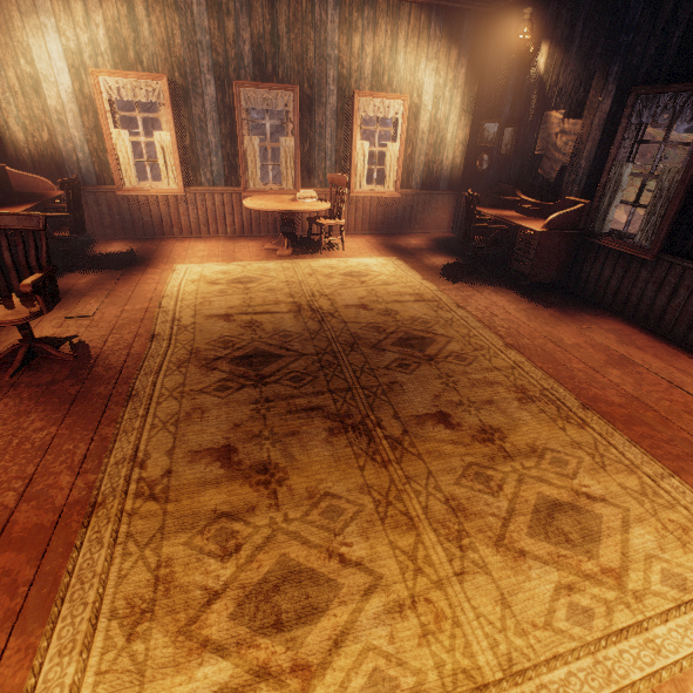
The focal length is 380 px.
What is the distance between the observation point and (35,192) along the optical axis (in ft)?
17.8

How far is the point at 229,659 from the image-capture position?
1.51m

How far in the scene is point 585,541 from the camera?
2.01 meters

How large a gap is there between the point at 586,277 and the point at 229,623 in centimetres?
558

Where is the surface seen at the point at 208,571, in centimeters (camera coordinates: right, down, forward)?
(-65, 106, 180)

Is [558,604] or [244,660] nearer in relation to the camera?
[244,660]

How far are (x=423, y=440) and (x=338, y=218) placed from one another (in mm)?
4793

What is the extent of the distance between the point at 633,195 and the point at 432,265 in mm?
14280

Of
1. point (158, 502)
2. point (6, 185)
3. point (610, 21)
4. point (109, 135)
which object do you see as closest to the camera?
point (158, 502)

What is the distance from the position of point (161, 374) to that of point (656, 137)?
25.0m

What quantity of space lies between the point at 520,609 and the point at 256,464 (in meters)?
1.55

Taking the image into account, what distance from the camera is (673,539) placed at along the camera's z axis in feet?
6.69

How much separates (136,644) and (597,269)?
5831 millimetres

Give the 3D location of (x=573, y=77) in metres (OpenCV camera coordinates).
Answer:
(3.10, -3.66, 4.99)

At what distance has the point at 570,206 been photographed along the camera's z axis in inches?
201

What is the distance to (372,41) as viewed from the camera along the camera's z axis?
614cm

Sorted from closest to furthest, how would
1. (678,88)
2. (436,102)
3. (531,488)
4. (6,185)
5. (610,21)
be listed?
(531,488)
(678,88)
(610,21)
(6,185)
(436,102)

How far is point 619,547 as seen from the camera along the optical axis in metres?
1.99

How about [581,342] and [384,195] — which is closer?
[581,342]

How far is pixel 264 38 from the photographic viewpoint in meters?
5.75

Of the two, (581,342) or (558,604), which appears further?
(581,342)

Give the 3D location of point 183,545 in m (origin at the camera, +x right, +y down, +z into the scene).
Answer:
(-0.81, 0.99, 1.89)

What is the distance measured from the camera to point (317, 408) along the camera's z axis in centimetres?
282
